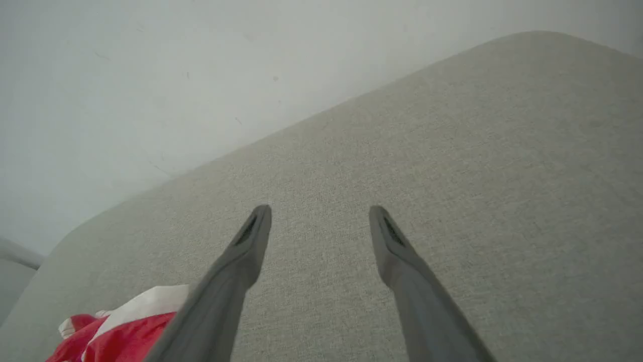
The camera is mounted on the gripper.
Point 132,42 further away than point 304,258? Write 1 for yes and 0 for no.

1

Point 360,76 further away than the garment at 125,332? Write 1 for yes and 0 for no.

1

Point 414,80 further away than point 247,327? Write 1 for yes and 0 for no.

1

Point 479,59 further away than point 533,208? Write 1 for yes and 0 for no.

1

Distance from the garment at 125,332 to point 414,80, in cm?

45.0

